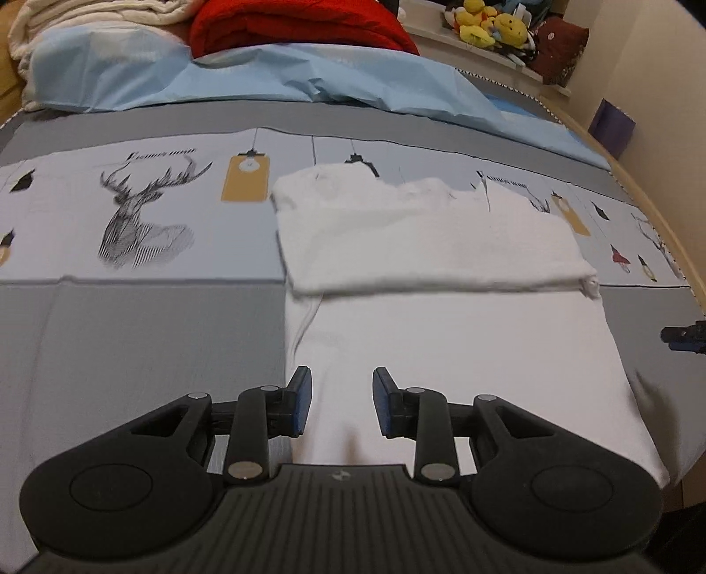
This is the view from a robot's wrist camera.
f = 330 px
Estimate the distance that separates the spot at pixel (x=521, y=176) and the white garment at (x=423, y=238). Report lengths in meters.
Approx. 0.37 m
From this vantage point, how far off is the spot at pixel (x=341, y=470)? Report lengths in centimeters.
Approx. 6 cm
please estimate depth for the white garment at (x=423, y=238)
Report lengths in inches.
Approx. 16 in
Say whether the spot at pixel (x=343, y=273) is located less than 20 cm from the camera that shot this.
No
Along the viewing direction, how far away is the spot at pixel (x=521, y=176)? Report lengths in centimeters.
Approx. 58 cm
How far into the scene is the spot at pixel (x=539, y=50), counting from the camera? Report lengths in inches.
Approx. 40 in
